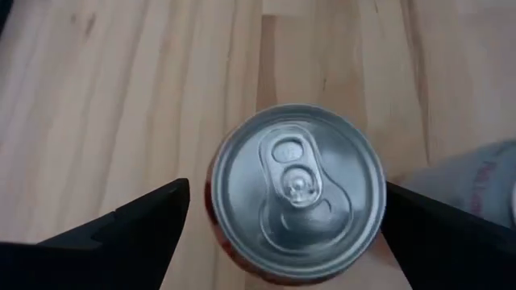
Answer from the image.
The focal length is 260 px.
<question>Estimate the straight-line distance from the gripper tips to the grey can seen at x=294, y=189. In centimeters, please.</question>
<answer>Approximately 2.7 centimeters</answer>
